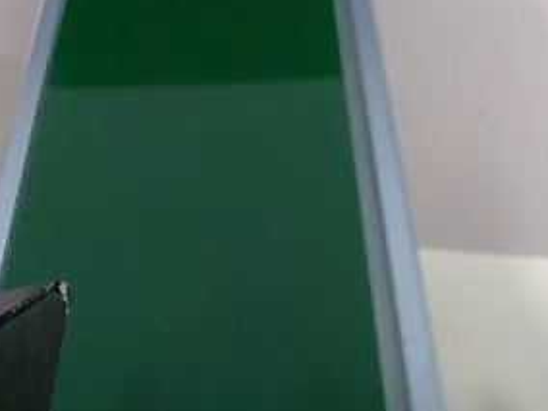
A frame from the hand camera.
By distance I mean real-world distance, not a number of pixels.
<question>Find the distance between the spot at (x=18, y=228) and the spot at (x=114, y=14).</question>
<answer>~7.0cm</answer>
<question>Kindly provide the distance between the spot at (x=276, y=246) and the spot at (x=303, y=72).</question>
<answer>~5.0cm</answer>
<question>Guess how far the spot at (x=60, y=105) is from the lens.</question>
<answer>~17.8cm</answer>
<question>How far is the spot at (x=114, y=14) beyond the spot at (x=18, y=228) as seen from the camera?</question>
<answer>~4.3cm</answer>
<question>In this photo, does the spot at (x=303, y=72) lie less than 9cm from the point the shot was taken from? (yes/no)</question>
<answer>no</answer>
<question>Give me the range from the camera to the spot at (x=276, y=246).</question>
<answer>~14.6cm</answer>
<question>Need the farther of the spot at (x=410, y=379) and the spot at (x=481, y=249) from the camera.</question>
<answer>the spot at (x=481, y=249)</answer>
<question>Taking depth into account, what's the distance between the spot at (x=410, y=379) and the spot at (x=60, y=105)?</question>
<answer>~10.4cm</answer>
